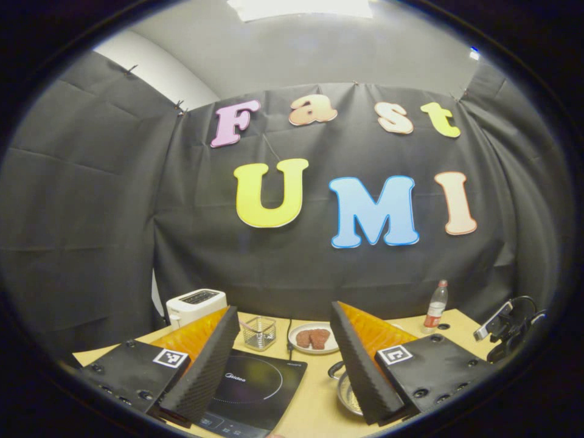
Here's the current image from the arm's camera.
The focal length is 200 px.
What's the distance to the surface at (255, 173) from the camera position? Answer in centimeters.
86.3

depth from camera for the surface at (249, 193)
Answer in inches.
33.5

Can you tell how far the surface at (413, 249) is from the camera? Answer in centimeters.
66.4

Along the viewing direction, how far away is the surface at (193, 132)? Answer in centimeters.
101.3

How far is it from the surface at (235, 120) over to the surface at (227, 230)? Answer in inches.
28.6

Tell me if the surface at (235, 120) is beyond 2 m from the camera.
No.

